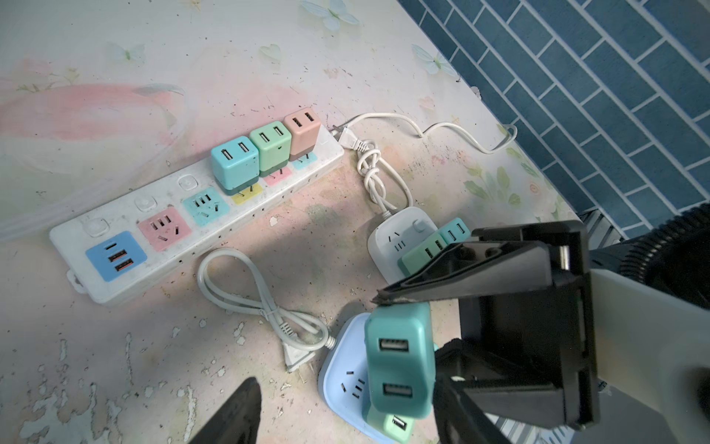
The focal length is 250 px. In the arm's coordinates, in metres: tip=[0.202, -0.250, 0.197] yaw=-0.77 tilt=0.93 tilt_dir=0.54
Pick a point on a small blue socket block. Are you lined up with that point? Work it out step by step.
Small blue socket block: pixel (337, 368)
Going straight down, the gripper lands at: (290, 365)
Gap right in the picture ≈ 0.045 m
Gap up in the picture ≈ -0.004 m
Picture right, in the arm's axes = (cos(yaw), sin(yaw)) = (cos(-0.77), sin(-0.77)) = (0.718, -0.696)
Picture up, in the arm's axes = (-sin(yaw), cos(yaw)) = (0.696, 0.718)
Move = gap right × picture right + gap up × picture up = 0.045 × (0.718, -0.696) + (-0.004) × (0.696, 0.718) = (0.030, -0.034) m
New position = tip + move = (0.202, -0.250) + (0.030, -0.034) = (0.232, -0.284) m
Length of the move = √(0.030² + (-0.034)²) = 0.045 m
Lined up (within 0.02 m)? 0.045 ≥ 0.02, so no
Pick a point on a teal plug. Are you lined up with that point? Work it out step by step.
Teal plug: pixel (400, 357)
Going straight down, the gripper lands at: (290, 365)
Gap right in the picture ≈ 0.025 m
Gap up in the picture ≈ 0.006 m
Picture right, in the arm's axes = (cos(yaw), sin(yaw)) = (cos(-0.77), sin(-0.77)) = (0.718, -0.696)
Picture up, in the arm's axes = (-sin(yaw), cos(yaw)) = (0.696, 0.718)
Move = gap right × picture right + gap up × picture up = 0.025 × (0.718, -0.696) + 0.006 × (0.696, 0.718) = (0.022, -0.013) m
New position = tip + move = (0.202, -0.250) + (0.022, -0.013) = (0.224, -0.263) m
Length of the move = √(0.022² + (-0.013)²) = 0.026 m
Lined up (within 0.02 m)? 0.026 ≥ 0.02, so no
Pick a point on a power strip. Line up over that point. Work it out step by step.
Power strip: pixel (70, 245)
Going straight down, the gripper lands at: (290, 365)
Gap right in the picture ≈ -0.197 m
Gap up in the picture ≈ 0.089 m
Picture right, in the arm's axes = (cos(yaw), sin(yaw)) = (cos(-0.77), sin(-0.77)) = (0.718, -0.696)
Picture up, in the arm's axes = (-sin(yaw), cos(yaw)) = (0.696, 0.718)
Move = gap right × picture right + gap up × picture up = -0.197 × (0.718, -0.696) + 0.089 × (0.696, 0.718) = (-0.080, 0.201) m
New position = tip + move = (0.202, -0.250) + (-0.080, 0.201) = (0.122, -0.049) m
Length of the move = √((-0.080)² + 0.201²) = 0.216 m
Lined up before moving (within 0.02 m)? 0.216 ≥ 0.02, so no
